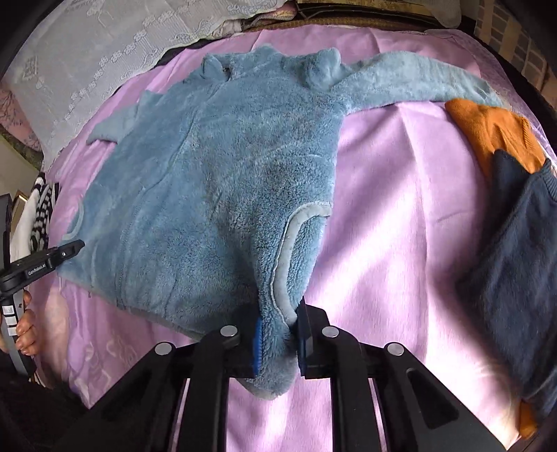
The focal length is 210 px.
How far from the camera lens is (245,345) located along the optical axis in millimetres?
72

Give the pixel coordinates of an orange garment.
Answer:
[487,131]

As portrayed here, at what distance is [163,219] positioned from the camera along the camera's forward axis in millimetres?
167

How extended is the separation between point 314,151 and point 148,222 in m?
0.15

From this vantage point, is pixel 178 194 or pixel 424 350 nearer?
pixel 424 350

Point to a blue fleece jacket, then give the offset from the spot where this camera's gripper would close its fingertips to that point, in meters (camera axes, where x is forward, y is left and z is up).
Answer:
[215, 194], offset (0.037, 0.053, 0.070)

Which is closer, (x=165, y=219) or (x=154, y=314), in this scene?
(x=154, y=314)

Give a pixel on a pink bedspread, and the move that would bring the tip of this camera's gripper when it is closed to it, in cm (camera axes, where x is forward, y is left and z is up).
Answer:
(399,208), offset (1.7, -9.1, 5.8)

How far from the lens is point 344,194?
164mm

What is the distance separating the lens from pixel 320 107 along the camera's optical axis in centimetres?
17.6

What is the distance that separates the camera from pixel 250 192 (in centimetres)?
15.1

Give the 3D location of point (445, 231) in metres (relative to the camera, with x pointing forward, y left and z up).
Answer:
(0.133, -0.131, 0.004)

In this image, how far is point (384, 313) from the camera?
0.12 metres

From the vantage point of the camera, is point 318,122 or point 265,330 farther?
point 318,122

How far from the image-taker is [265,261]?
0.343 ft

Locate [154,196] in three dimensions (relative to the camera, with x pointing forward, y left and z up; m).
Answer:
(0.178, 0.120, 0.038)

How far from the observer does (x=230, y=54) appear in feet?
0.97

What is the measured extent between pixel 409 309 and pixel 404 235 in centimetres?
5.3

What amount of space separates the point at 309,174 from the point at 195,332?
0.436ft

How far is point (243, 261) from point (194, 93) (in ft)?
0.98
